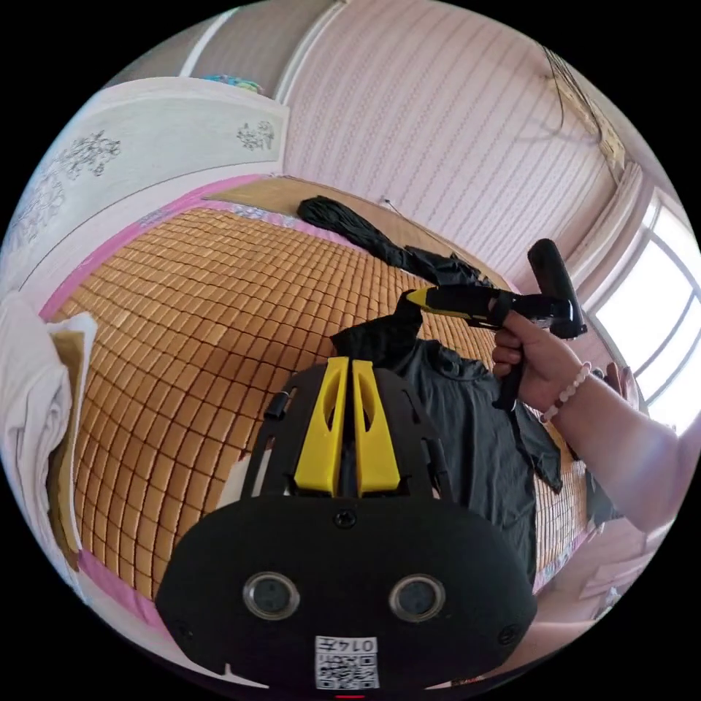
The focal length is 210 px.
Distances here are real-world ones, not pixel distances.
<question>Any idea how far the spot at pixel (263, 295) is from the spot at pixel (351, 228)?</question>
<answer>560 mm</answer>
<question>Any idea how far the spot at pixel (336, 328) is from the spot at pixel (228, 373)?</question>
<answer>226 mm</answer>
<question>Any idea how far the spot at pixel (520, 408) is from the spot at pixel (314, 301)?</question>
<answer>655 mm</answer>
<question>What depth would a depth sensor at the camera report for the spot at pixel (520, 408)?</question>
<answer>485 mm</answer>
